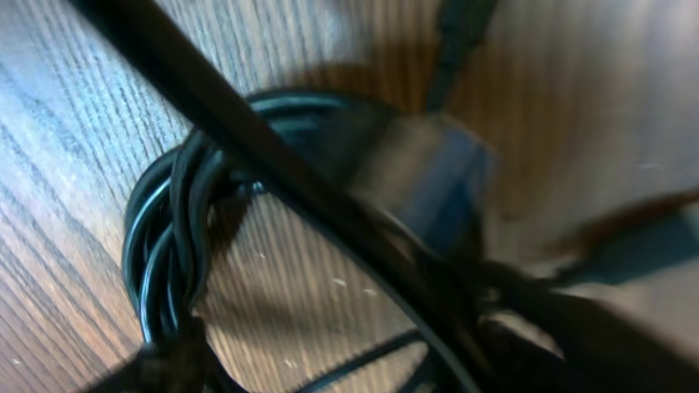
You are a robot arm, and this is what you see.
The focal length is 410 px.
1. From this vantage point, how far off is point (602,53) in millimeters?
94
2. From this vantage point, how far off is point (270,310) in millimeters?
143
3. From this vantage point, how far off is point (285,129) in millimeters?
103
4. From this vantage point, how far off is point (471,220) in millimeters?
111
